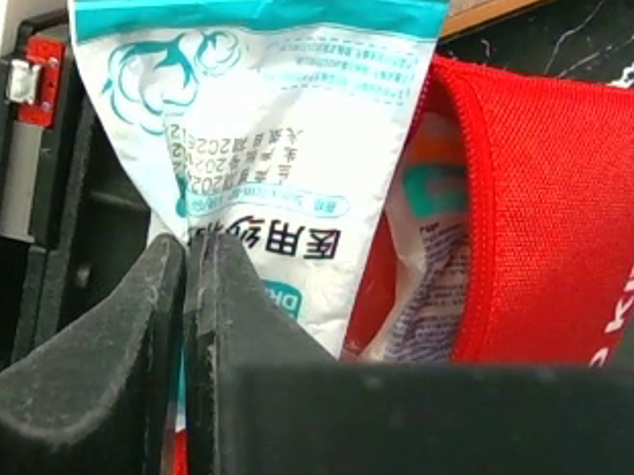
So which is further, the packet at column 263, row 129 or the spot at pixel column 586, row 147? the spot at pixel column 586, row 147
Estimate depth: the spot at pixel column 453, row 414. 35 millimeters
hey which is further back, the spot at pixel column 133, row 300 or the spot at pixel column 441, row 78 the spot at pixel column 441, row 78
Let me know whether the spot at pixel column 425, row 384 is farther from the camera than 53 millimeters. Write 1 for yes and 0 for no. 0
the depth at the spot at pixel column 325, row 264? 147 millimeters
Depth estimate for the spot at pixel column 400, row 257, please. 195 millimeters
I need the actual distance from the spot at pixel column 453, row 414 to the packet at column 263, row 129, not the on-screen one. 102 millimeters
